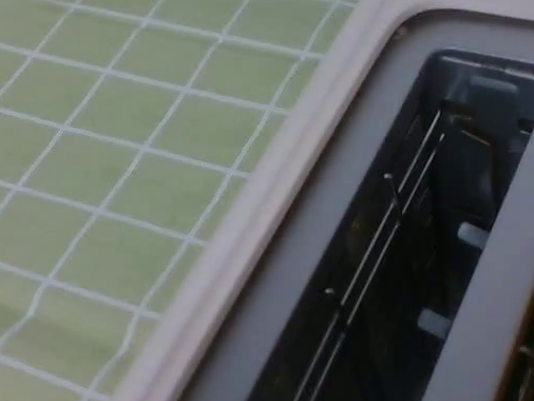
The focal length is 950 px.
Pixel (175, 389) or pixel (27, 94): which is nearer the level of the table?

pixel (27, 94)

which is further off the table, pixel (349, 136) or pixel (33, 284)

pixel (349, 136)

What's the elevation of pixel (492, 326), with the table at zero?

152 millimeters

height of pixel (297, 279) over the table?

158 millimeters

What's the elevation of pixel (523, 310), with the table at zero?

153 millimeters

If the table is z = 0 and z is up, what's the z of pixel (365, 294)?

142 millimeters

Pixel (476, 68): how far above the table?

157 millimeters

